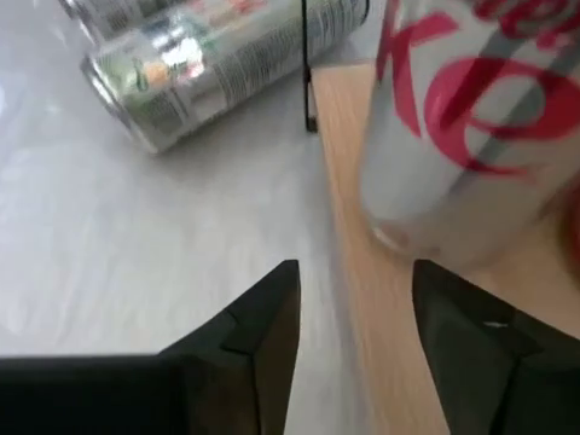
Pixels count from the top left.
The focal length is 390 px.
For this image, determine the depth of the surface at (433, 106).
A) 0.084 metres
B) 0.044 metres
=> A) 0.084 metres
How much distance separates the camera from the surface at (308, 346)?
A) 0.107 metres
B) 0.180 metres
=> B) 0.180 metres
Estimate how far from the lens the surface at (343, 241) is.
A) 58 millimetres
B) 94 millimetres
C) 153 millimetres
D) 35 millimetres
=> C) 153 millimetres
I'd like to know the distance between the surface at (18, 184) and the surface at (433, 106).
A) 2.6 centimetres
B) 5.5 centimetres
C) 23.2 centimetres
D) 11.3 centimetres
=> C) 23.2 centimetres
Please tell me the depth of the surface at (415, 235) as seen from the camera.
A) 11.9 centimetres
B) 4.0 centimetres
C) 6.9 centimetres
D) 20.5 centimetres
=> A) 11.9 centimetres
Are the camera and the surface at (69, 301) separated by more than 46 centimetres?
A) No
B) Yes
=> A) No
